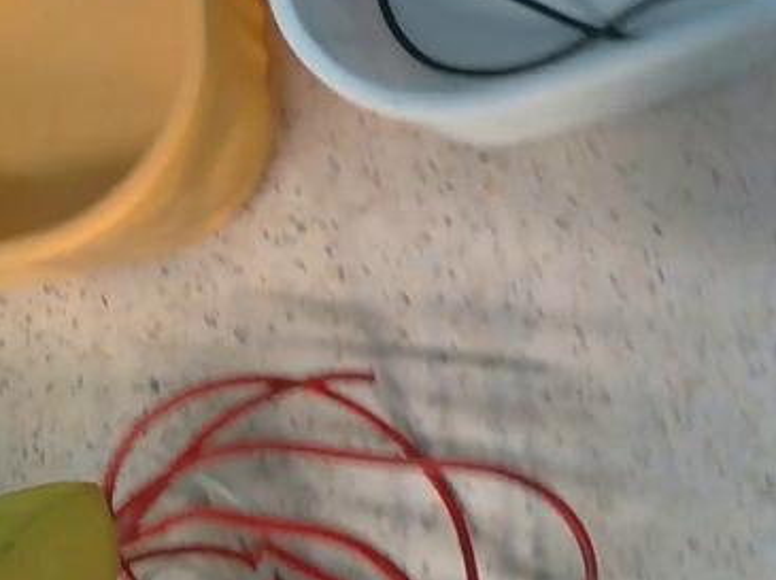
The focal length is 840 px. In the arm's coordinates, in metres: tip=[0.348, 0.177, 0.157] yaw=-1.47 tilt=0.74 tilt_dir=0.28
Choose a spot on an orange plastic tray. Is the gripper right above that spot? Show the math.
Orange plastic tray: at (52, 105)
Where the gripper would land: (604, 481)
Gap right in the picture ~ -0.184 m
Gap up in the picture ~ 0.123 m
Picture right, in the arm's axes = (cos(yaw), sin(yaw)) = (cos(-1.47), sin(-1.47)) = (0.101, -0.995)
Picture up, in the arm's axes = (-sin(yaw), cos(yaw)) = (0.995, 0.101)
Move = gap right * picture right + gap up * picture up = -0.184 * (0.101, -0.995) + 0.123 * (0.995, 0.101) = (0.104, 0.196) m
New position = tip + move = (0.348, 0.177) + (0.104, 0.196) = (0.452, 0.373) m
Distance to move = sqrt(0.104**2 + 0.196**2) = 0.222 m
Lined up (within 0.02 m)? 0.222 >= 0.02, so no
